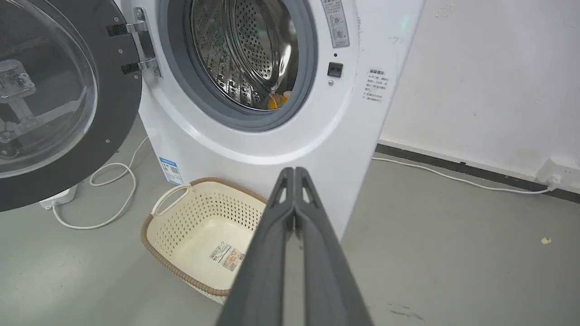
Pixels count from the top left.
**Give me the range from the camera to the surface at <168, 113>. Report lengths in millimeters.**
about 562 mm

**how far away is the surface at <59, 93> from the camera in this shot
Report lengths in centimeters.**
about 37.0 cm

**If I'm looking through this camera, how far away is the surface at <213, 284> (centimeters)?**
about 54.4 cm

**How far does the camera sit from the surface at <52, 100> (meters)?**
about 0.366 m

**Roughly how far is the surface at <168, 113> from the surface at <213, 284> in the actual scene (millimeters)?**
about 444 mm

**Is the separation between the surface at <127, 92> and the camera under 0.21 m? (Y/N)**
N

